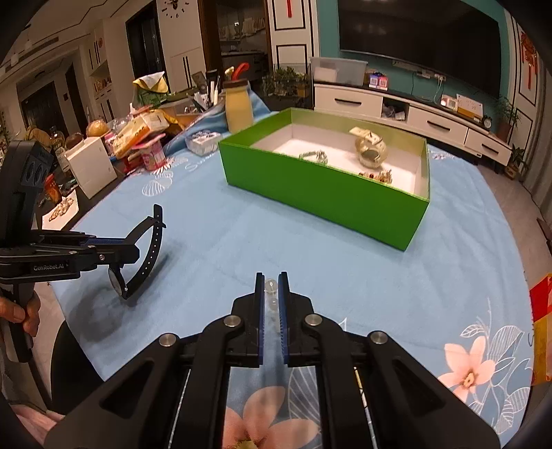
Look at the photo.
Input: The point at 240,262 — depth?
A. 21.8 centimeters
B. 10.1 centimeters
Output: A
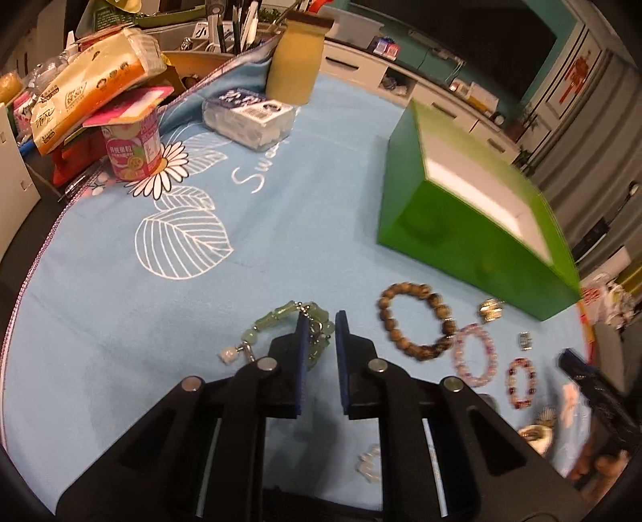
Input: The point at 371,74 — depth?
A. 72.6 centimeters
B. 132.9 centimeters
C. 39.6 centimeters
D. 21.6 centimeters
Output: B
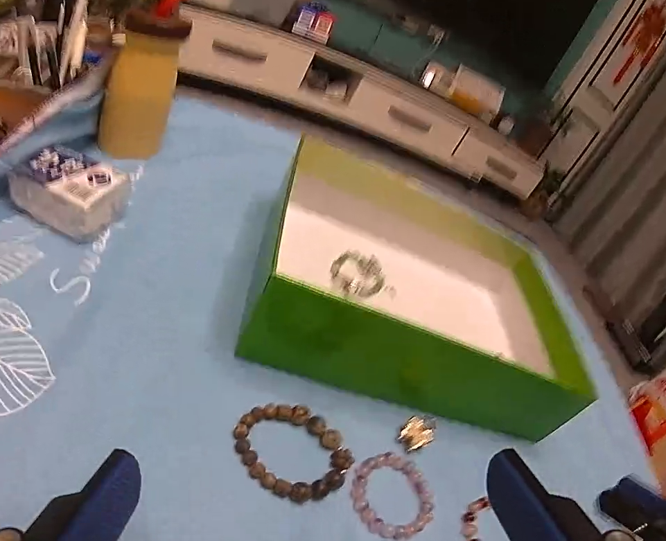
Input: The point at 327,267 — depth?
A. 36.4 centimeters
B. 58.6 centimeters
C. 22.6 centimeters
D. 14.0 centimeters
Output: A
